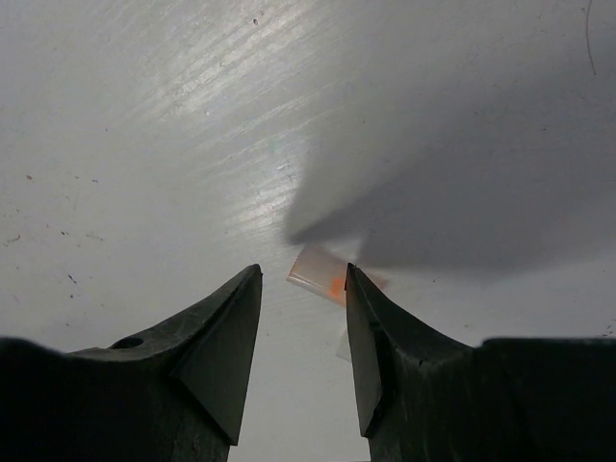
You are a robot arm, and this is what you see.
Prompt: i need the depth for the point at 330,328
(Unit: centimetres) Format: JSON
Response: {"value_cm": 18.3}

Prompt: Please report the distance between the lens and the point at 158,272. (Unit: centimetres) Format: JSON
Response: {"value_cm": 19.5}

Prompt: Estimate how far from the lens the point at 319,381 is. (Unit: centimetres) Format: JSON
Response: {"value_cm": 20.5}

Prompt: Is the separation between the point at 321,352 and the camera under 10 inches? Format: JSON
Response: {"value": true}

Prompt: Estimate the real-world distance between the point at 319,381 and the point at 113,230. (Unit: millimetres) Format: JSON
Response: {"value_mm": 133}

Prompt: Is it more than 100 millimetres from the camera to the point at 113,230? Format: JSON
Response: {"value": true}

